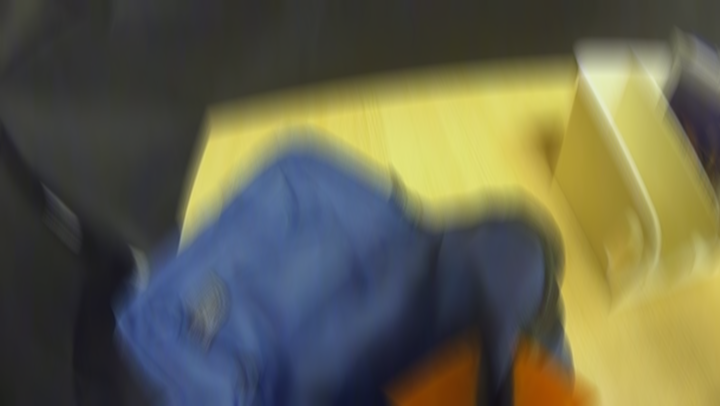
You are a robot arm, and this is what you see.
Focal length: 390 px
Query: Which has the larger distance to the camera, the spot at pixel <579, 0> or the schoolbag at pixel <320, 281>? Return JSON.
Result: {"value": "spot at pixel <579, 0>"}
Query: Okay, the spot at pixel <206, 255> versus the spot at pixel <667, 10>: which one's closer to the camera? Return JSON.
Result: {"value": "spot at pixel <206, 255>"}
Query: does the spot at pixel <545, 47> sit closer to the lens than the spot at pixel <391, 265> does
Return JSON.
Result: {"value": false}
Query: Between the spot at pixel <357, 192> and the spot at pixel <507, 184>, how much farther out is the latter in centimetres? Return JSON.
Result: {"value_cm": 10}
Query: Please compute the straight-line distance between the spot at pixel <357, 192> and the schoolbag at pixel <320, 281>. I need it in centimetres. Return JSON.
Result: {"value_cm": 10}
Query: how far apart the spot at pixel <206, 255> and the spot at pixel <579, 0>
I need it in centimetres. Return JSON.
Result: {"value_cm": 62}
